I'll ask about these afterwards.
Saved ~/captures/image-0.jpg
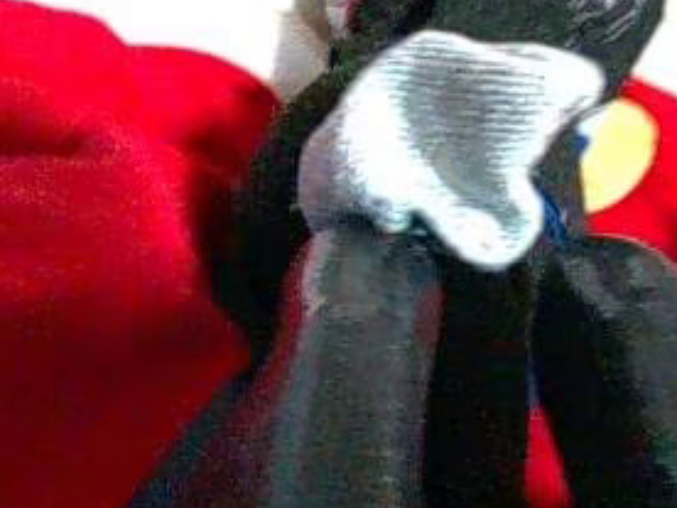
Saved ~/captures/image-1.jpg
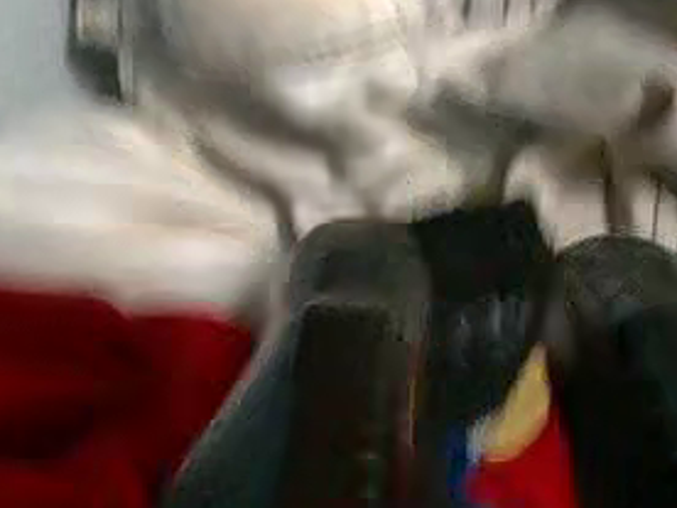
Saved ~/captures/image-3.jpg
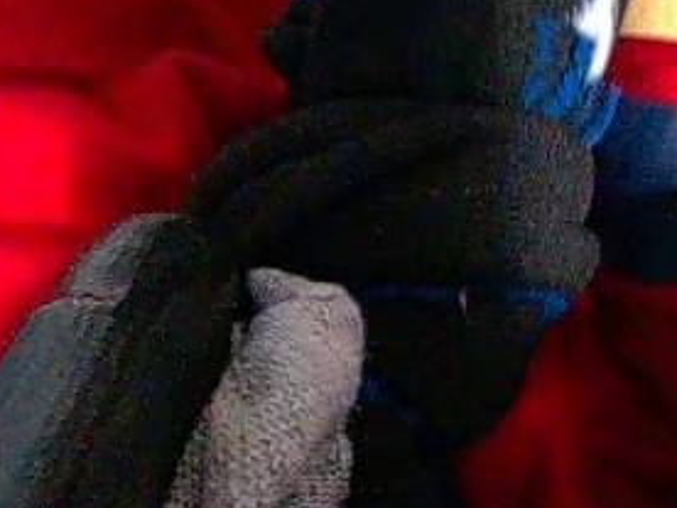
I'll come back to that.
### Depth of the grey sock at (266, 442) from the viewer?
86 mm, roughly.

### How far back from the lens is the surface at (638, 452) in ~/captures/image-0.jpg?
Around 65 mm.

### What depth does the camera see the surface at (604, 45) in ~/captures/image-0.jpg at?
I'd say 101 mm.

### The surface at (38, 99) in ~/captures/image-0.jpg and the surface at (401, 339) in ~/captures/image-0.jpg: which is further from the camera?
The surface at (38, 99) in ~/captures/image-0.jpg sits farther back.

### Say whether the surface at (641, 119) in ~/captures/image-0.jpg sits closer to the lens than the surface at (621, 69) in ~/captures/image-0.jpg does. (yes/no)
No.

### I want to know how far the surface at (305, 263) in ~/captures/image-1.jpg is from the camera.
92 mm from the camera.

